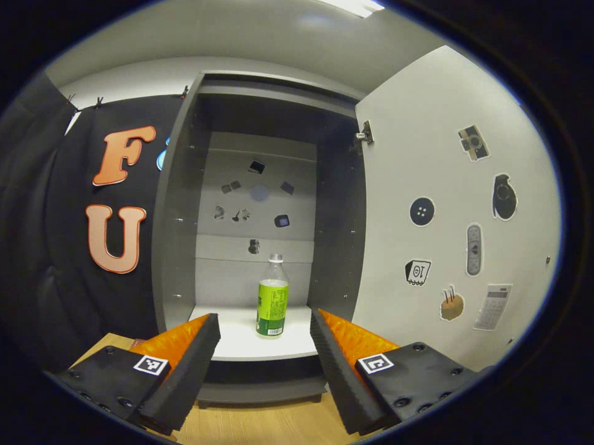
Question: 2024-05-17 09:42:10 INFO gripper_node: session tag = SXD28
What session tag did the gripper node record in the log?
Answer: The gripper node recorded the session tag SXD28.

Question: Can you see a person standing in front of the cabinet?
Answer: No, nobody's there

Question: How far off is the green label at x=272, y=305 from whoever took this picture? I need it in cm.
Answer: 34.5 centimetres

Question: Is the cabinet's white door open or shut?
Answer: It's open

Question: camera to the spot at x=241, y=345 distance pls
I need it in cm.
Answer: 31.3 centimetres

Question: Find the distance between the grey cabinet at x=179, y=204 and the camera. I need it in cm.
Answer: 30.9 centimetres

Question: How far back from the lens is pixel x=118, y=120? I need it in cm.
Answer: 54.5 centimetres

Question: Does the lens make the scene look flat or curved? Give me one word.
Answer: Curved

